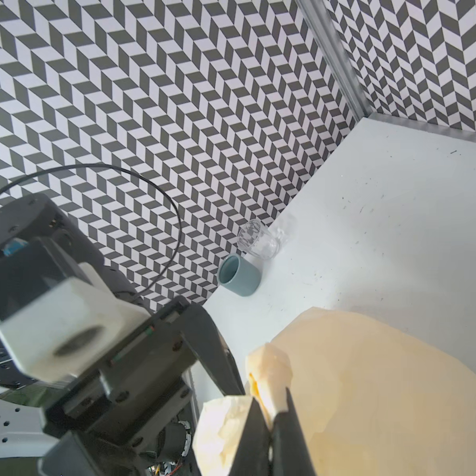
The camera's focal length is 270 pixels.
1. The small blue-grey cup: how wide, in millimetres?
69
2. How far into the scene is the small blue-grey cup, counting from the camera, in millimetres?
580
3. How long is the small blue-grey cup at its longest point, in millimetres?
102
